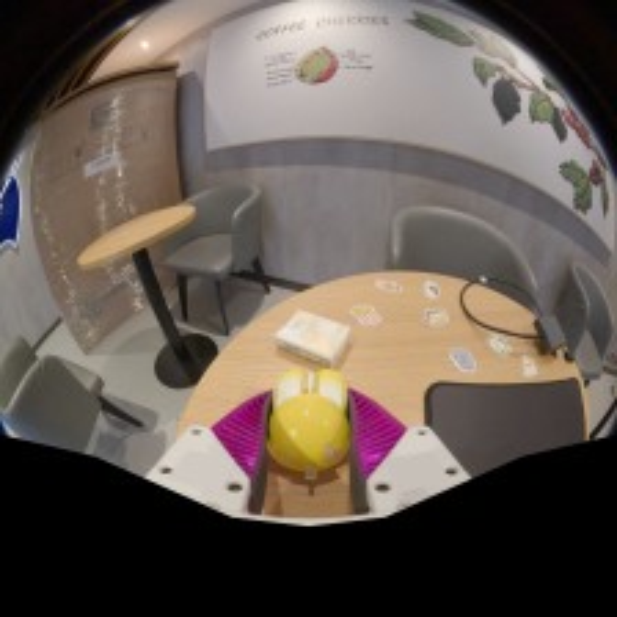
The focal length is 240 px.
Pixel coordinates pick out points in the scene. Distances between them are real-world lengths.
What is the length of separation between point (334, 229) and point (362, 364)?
3.969ft

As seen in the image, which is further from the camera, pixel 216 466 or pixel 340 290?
pixel 340 290

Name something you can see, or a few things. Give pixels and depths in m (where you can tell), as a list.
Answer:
- round wooden table (414,345): 0.249 m
- small round side table (139,232): 0.647 m
- yellow mouse (307,431): 0.116 m
- small white box (312,334): 0.241 m
- dark mat (513,414)
- black cable (475,320)

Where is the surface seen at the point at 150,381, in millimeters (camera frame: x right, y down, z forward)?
(-886, 412, 1082)

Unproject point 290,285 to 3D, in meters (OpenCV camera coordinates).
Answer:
(-0.129, -0.159, 1.690)

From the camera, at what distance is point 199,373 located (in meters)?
1.123

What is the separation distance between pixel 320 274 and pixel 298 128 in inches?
36.17

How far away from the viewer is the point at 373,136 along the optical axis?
904 mm

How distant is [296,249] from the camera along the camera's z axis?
1.513m

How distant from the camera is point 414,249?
2.768 ft

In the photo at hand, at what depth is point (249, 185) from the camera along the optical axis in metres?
1.309

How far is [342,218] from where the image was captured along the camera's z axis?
1.268 metres

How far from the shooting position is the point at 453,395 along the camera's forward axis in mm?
189

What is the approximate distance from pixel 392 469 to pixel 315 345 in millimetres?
162

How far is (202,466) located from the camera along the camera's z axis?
69mm

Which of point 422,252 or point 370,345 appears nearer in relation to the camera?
point 370,345

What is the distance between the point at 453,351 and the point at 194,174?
6.295ft

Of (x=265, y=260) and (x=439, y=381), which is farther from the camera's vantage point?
(x=265, y=260)
